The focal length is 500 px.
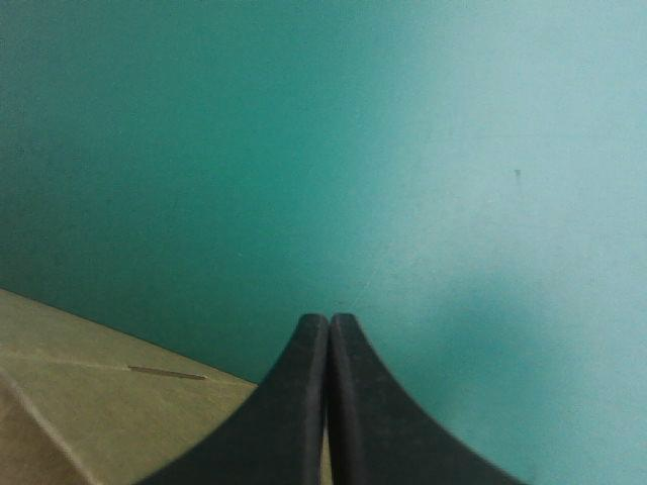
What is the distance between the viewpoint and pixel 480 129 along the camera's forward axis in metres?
0.277

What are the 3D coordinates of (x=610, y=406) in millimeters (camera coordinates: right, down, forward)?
(135, 88, 237)

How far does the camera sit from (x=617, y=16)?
266mm

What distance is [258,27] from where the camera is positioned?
330 mm

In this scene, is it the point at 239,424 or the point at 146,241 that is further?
the point at 146,241

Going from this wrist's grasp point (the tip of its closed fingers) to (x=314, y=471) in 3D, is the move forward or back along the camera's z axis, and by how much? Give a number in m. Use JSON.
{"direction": "back", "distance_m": 0.060}

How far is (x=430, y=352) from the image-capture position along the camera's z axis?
265 mm

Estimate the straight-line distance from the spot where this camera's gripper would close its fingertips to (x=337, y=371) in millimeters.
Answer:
29

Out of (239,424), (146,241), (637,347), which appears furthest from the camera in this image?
(146,241)

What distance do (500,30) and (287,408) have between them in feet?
0.877

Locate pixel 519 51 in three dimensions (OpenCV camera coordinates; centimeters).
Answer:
(10.9, -9.3, 27.8)

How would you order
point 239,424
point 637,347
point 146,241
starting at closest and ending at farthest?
point 239,424 → point 637,347 → point 146,241

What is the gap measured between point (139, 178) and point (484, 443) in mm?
261

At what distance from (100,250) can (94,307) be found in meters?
0.038

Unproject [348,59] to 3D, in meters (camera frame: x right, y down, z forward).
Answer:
(0.016, -0.098, 0.308)

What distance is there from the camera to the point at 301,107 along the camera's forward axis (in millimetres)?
312

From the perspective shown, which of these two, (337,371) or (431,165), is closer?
(337,371)

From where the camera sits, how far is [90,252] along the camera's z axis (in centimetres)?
34.0

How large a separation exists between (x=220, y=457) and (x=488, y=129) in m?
0.249

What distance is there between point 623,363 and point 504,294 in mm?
60

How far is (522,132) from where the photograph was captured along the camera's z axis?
0.270m

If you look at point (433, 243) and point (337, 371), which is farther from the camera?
point (433, 243)

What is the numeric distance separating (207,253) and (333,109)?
0.119 m

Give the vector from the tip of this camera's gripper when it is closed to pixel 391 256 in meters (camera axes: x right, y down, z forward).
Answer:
(0.037, -0.011, 0.157)

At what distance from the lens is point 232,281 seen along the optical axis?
306 mm

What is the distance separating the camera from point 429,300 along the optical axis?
0.269 meters

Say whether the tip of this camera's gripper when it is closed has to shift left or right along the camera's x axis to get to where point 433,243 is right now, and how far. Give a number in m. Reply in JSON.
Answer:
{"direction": "right", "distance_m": 0.059}
